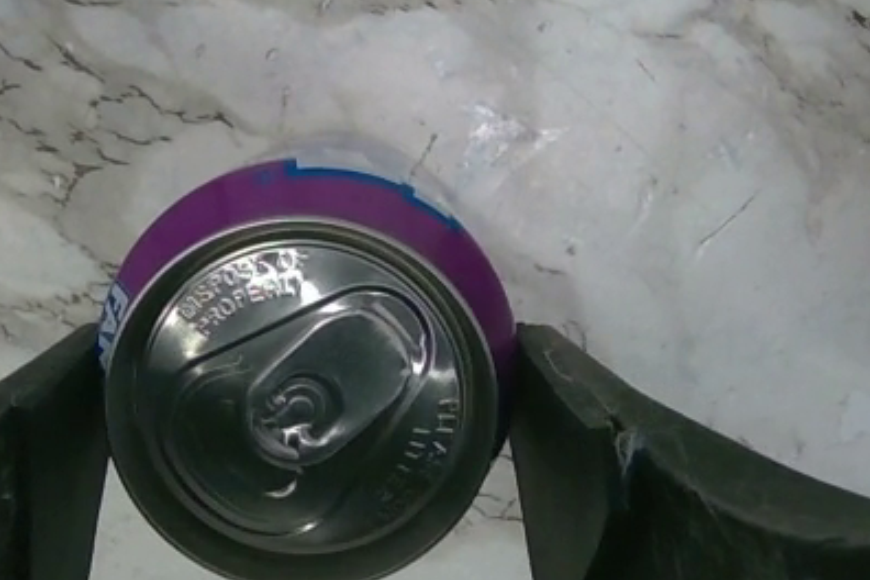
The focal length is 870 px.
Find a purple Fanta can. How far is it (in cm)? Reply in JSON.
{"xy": [308, 328], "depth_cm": 11.7}
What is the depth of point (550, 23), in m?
0.22
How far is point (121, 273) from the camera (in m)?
0.13
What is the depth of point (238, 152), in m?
0.23
